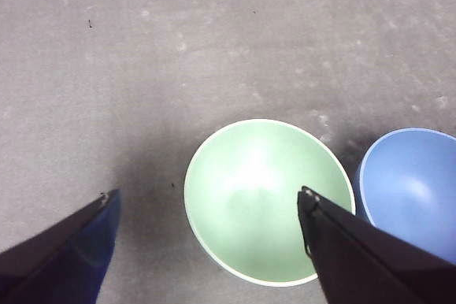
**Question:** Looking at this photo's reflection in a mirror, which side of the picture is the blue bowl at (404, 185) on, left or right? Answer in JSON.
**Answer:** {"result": "left"}

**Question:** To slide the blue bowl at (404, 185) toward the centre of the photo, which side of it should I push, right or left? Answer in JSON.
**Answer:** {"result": "right"}

